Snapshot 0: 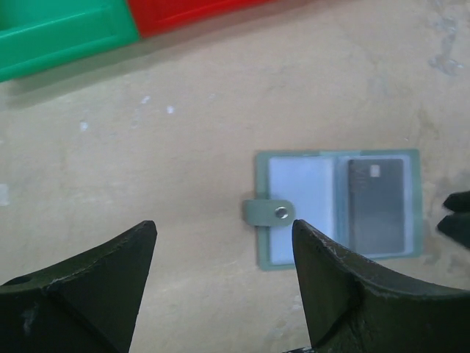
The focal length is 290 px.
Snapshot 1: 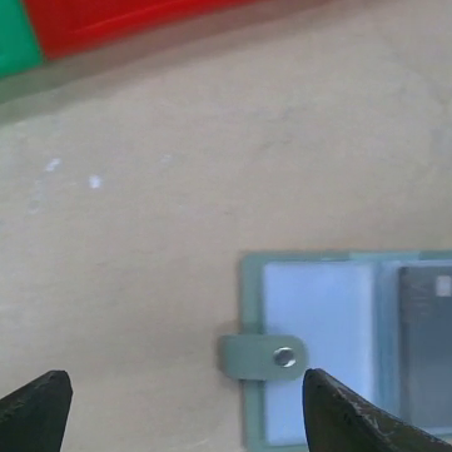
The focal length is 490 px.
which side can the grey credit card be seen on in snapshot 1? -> right
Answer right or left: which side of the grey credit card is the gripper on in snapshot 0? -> left
